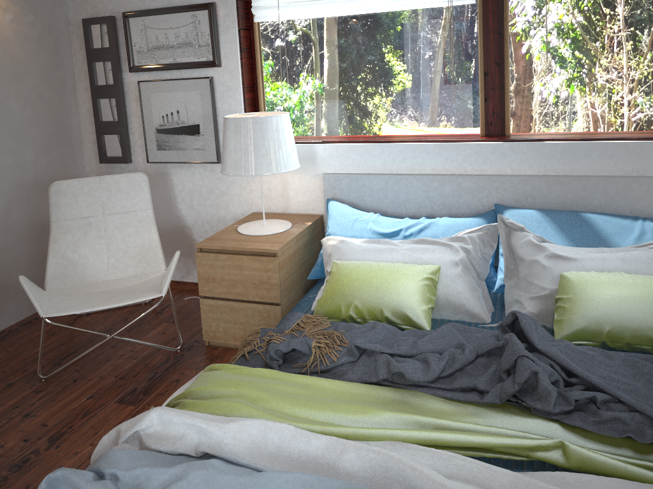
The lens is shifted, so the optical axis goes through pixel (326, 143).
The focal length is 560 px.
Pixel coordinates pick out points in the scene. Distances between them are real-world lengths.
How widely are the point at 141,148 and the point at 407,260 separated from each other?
1907 millimetres

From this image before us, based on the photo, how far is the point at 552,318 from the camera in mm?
2035

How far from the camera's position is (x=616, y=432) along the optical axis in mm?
1339

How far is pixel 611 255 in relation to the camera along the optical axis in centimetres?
212

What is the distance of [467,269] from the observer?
2.29 metres

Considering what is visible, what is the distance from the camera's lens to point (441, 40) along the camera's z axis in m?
2.88

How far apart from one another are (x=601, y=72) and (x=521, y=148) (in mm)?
521

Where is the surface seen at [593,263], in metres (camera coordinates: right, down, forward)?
(1.00, 0.45, 2.08)

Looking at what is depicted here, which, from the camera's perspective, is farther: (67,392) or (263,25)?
(263,25)

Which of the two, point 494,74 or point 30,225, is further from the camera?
point 30,225

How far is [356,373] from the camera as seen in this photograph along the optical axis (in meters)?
1.70

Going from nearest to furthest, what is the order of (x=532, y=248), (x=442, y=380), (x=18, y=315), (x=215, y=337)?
(x=442, y=380)
(x=532, y=248)
(x=215, y=337)
(x=18, y=315)

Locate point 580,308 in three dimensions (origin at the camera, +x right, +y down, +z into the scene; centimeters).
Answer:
(88, 57, 192)

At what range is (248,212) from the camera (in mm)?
3248

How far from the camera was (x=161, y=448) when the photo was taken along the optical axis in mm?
1426

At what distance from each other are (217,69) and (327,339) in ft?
5.91

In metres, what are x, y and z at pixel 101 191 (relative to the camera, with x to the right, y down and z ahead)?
(-1.22, 0.26, 3.01)

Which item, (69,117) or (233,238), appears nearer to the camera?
(233,238)

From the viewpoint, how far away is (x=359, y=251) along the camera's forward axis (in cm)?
245

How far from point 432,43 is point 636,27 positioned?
94 cm

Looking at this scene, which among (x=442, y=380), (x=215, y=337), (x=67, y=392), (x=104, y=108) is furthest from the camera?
(x=104, y=108)

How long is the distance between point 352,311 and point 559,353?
80 cm

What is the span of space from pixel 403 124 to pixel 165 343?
5.43 ft
